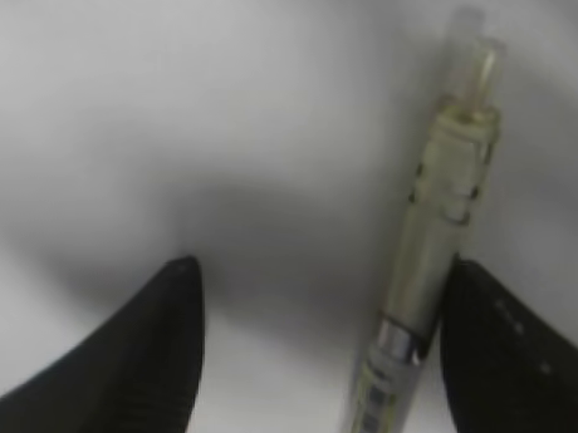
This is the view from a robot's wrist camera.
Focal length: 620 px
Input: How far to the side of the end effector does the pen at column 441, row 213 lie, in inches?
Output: Right 0.8 in
